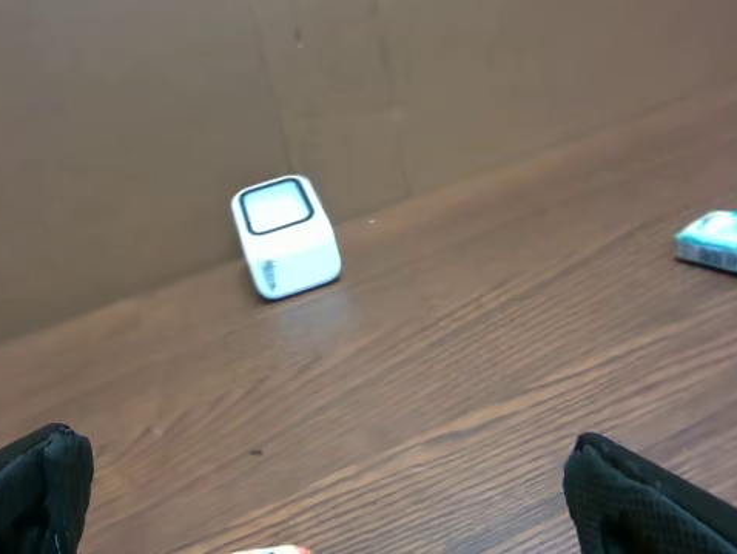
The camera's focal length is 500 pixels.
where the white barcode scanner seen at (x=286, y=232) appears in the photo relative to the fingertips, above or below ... above
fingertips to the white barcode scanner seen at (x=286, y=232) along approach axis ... 40 cm
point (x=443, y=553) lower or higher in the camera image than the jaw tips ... lower
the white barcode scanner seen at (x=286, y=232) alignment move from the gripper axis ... left by 4 cm; down by 11 cm
